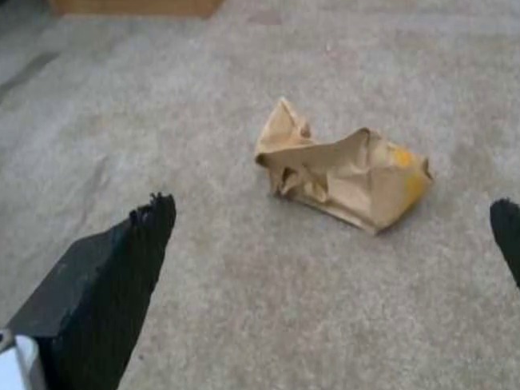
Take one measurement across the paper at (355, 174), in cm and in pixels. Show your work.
Physical size ~ 18.5 cm
Endpoints: (260, 136), (418, 200)
Apparent size = sqrt((418 - 260)**2 + (200 - 136)**2) = 170 px
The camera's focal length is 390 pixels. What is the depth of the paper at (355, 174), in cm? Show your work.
Depth = focal length * physical size / apparent size = 390 * 18.5 / 170 = 42.4 cm
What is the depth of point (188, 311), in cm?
39.1
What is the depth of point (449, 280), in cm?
36.5
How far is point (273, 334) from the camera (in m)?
0.36
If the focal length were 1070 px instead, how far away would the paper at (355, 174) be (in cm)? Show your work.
Depth = focal length * physical size / apparent size = 1070 * 18.5 / 170 = 116.4 cm
